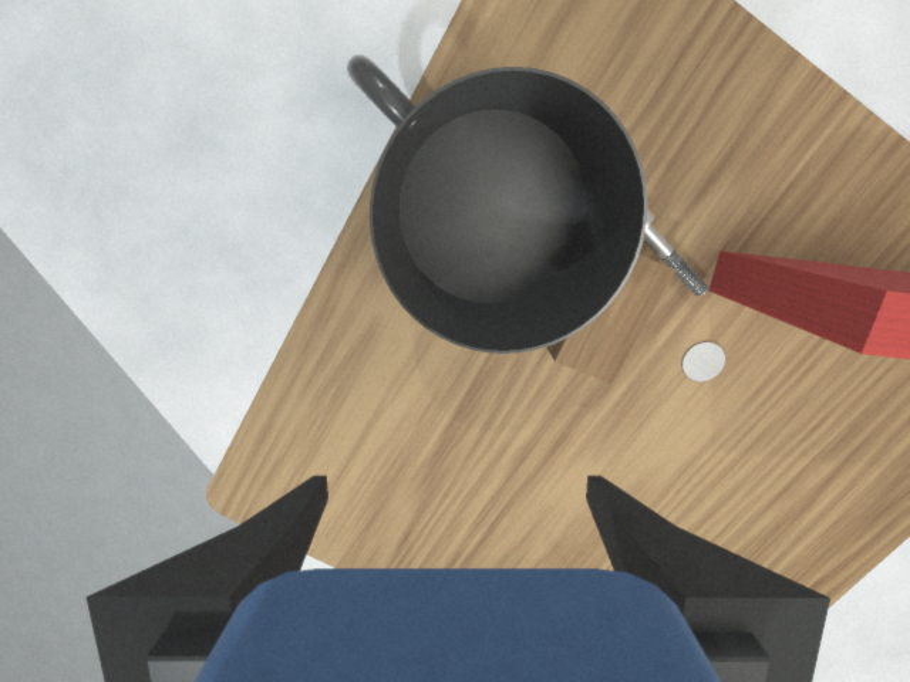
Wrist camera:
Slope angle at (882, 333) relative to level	0°
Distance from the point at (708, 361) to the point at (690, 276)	0.056 metres
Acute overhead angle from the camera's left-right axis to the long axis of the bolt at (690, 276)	43°
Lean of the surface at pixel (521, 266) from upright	90°
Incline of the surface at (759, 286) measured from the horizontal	90°
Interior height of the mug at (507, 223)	0.074 metres
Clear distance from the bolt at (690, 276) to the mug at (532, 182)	0.019 metres
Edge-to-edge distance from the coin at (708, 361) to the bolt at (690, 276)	0.030 metres
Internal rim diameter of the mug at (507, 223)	0.095 metres
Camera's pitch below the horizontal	72°
